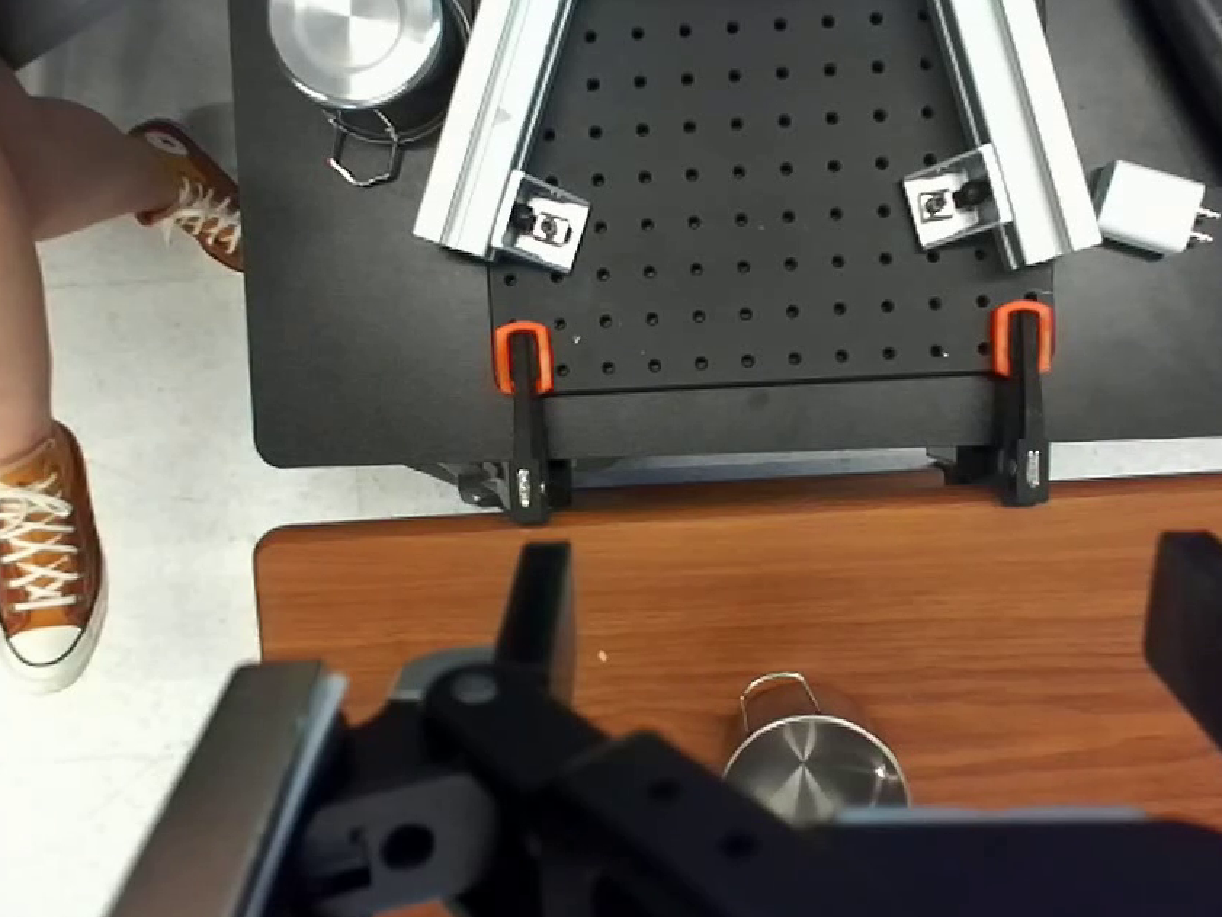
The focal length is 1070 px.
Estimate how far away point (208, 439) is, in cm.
143.7
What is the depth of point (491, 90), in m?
0.561
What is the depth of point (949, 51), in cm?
56.3
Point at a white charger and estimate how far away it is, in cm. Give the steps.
Pixel: (1151, 208)
Opposite edges: (1092, 195), (1197, 221)
Size in pixels = √((1197 - 1092)² + (221 - 195)²) = 108 px
Physical size ≈ 5.5 cm
Distance from the camera = focal length × physical size / size in pixels = 1070 × 5.5 / 108 = 54.5 cm
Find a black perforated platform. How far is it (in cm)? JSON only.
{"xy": [754, 175], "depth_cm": 57.9}
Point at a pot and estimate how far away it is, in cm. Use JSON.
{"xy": [812, 769], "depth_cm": 57.2}
